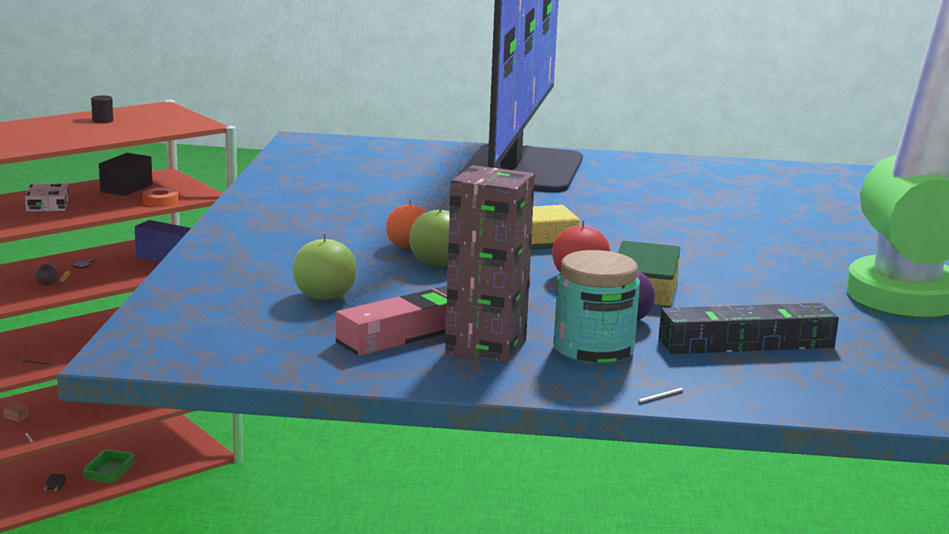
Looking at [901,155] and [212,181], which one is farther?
[212,181]

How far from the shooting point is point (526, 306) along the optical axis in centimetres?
152.3

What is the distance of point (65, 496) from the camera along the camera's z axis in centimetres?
270.6

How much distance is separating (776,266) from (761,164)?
1.671 ft

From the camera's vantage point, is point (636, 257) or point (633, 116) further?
point (633, 116)

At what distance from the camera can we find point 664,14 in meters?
4.86

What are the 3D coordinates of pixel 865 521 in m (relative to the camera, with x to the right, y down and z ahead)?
(0.770, 0.500, 2.748)

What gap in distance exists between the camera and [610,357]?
1.48 m

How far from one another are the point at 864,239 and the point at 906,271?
269 mm

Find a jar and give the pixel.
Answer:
(596, 307)

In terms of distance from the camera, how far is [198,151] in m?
5.13

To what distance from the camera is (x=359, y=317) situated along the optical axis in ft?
4.90

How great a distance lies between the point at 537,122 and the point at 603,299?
3625 mm

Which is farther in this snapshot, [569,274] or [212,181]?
[212,181]

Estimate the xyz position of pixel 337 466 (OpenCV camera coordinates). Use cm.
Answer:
(-28.3, 41.1, 288.3)

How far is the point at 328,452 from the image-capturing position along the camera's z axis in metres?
2.94

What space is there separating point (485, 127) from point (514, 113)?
9.965 ft

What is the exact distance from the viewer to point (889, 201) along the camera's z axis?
5.344ft
